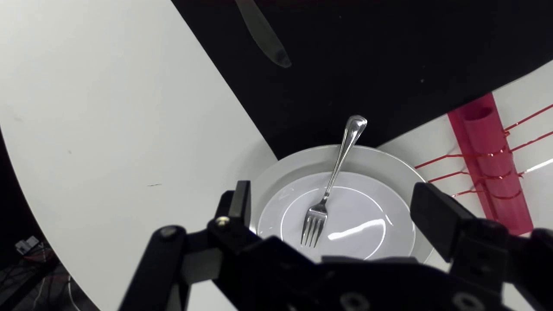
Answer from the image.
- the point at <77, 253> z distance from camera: 18.2 in.
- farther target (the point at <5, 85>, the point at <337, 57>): The point at <5, 85>.
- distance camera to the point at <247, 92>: 13.1 in.
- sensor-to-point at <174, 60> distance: 12.9 in.
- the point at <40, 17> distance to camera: 12.9 in.
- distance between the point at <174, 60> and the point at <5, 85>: 8.3 in.
